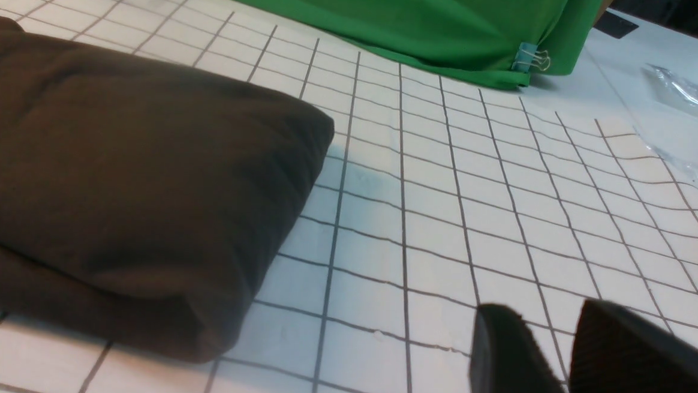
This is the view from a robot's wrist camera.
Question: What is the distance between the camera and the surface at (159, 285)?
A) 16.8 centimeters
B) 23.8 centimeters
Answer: B) 23.8 centimeters

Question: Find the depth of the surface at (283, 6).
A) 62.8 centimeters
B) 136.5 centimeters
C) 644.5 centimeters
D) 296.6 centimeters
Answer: A) 62.8 centimeters

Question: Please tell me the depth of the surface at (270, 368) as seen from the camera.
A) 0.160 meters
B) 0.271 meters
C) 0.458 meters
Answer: B) 0.271 meters

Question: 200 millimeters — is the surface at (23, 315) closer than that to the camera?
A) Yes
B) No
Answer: B) No

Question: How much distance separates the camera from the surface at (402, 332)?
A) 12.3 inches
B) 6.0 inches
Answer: A) 12.3 inches

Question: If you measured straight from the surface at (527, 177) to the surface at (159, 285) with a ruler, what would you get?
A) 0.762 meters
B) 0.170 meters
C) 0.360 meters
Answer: C) 0.360 meters

